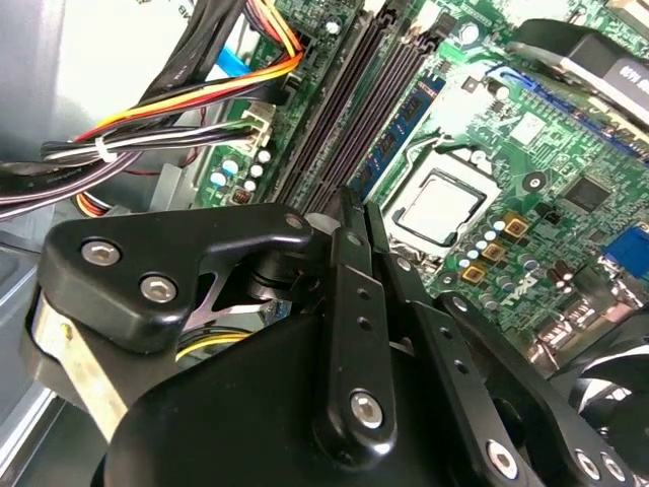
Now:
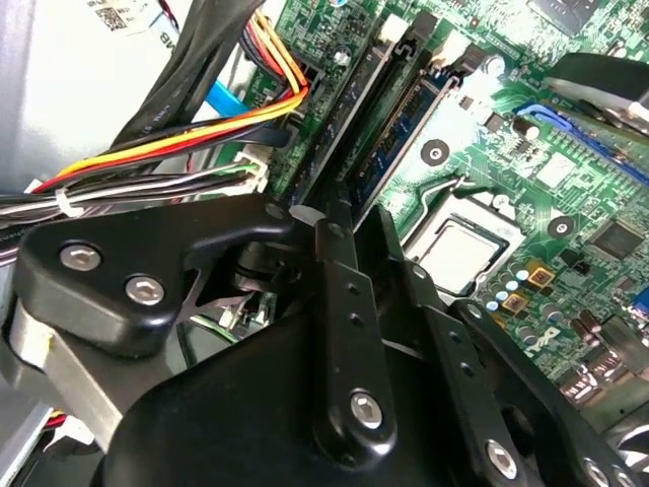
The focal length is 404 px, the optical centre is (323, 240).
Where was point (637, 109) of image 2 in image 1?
[567, 63]
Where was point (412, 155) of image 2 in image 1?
[396, 115]
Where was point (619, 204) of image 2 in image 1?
[587, 160]
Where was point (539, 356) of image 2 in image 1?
[519, 304]
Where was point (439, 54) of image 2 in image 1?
[416, 22]
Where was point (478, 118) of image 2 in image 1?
[456, 80]
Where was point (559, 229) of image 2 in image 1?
[532, 184]
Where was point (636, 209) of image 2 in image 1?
[603, 165]
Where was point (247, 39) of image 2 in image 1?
[250, 10]
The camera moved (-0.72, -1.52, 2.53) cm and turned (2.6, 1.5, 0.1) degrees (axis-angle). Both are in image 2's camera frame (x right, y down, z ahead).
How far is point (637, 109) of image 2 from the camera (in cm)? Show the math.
In image 1: (567, 63)
Lens distortion: small
Without the rotation = (567, 63) rotated by (-2.6, -1.5, -0.1) degrees = (548, 87)
Disparity in x = 548 - 637 = -89 px
Pixels from centre = 548 - 323 = 225 px
Depth = (focal length * move right - pixels from centre * move ahead) / disparity = (404 * (-0.72) - 225 * 2.53) / (-89) = (-290.88 - 569.25) / (-89) = -860.13 / (-89) = 9.7 cm
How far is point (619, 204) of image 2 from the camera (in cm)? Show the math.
In image 1: (587, 160)
Lens distortion: small
Without the rotation = (587, 160) rotated by (-2.6, -1.5, -0.1) degrees = (570, 180)
Disparity in x = 570 - 619 = -49 px
Pixels from centre = 570 - 323 = 247 px
Depth = (focal length * move right - pixels from centre * move ahead) / disparity = (404 * (-0.72) - 247 * 2.53) / (-49) = (-290.88 - 624.91) / (-49) = -915.79 / (-49) = 18.7 cm
